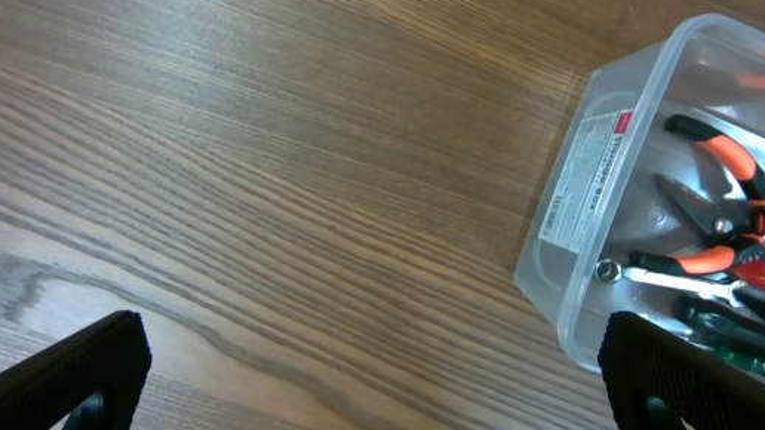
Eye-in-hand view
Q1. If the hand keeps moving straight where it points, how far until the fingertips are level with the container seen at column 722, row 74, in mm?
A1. 257 mm

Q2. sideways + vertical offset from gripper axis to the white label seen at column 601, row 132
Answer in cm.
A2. right: 12.2 cm, down: 2.8 cm

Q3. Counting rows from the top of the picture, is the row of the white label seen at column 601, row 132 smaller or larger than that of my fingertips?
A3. smaller

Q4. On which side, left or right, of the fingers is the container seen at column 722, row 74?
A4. right

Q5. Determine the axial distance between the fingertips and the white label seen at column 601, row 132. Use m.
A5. 0.174 m

